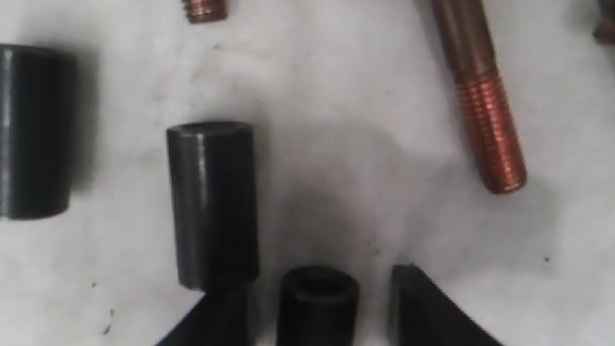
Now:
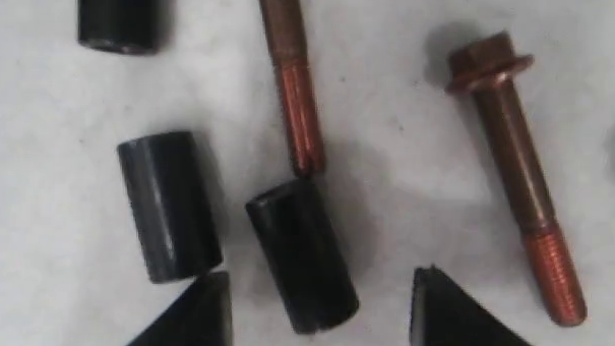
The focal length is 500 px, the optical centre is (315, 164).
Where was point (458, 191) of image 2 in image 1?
[382, 33]
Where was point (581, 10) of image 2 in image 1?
out of view
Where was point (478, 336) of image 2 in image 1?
on the gripper
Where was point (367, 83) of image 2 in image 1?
out of view
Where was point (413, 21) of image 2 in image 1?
out of view
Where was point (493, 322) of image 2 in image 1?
on the gripper
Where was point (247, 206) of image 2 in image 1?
moved
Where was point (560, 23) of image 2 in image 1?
out of view
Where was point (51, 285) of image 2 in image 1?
out of view
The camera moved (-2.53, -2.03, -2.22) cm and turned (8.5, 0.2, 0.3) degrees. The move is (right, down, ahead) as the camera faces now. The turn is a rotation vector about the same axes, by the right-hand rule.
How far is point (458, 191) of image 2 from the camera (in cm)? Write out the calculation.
In image 1: (382, 33)
Lens distortion: small
Without the rotation = (382, 33) rotated by (-8.5, -0.2, -0.3) degrees = (378, 110)
Shift in y = 110 - 191 = -81 px
Pixels from centre = 110 - 164 = -54 px
Depth = (focal length * move down - pixels from centre * move ahead) / shift = (500 * (-2.03) - (-54) * (-2.22)) / (-81) = (-1015 - 119.88) / (-81) = -1134.88 / (-81) = 14.0 cm
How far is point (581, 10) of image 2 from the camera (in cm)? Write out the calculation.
In image 1: out of view, so can't triangulate
Depth ~ 13.8 cm
